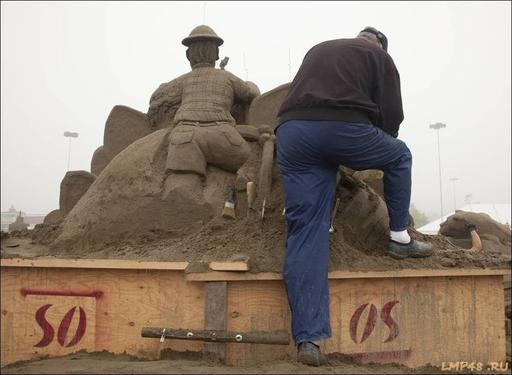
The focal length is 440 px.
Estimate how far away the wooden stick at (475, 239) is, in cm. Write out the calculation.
Opposite edges: (474, 228), (474, 251)
Physical span ≈ 18.8 cm
Span in the image = 251 - 228 = 23 px
Depth = focal length × physical span / span in the image = 440 × 18.8 / 23 = 359.7 cm
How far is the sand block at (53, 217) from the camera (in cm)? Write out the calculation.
Opposite edges: (43, 218), (61, 218)
Physical span ≈ 20.5 cm
Span in the image = 61 - 43 = 18 px
Depth = focal length × physical span / span in the image = 440 × 20.5 / 18 = 501.1 cm
